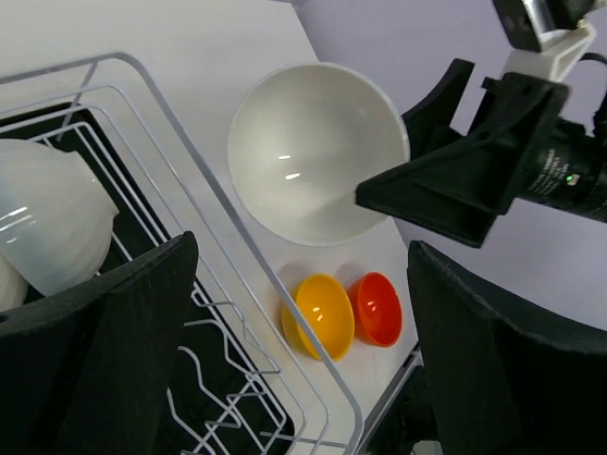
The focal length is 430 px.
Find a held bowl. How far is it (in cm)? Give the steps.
Position in the image: (311, 150)
Opposite edges: (281, 236), (348, 68)
Size in pixels = sqrt((348 - 281)^2 + (236 - 68)^2) = 181 px
Actual size: about 11.8 cm
Distance from the camera = focal length * actual size / size in pixels = 430 * 11.8 / 181 = 28.0 cm
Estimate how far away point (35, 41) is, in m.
0.445
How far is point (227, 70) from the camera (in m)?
0.653
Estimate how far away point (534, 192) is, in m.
0.287
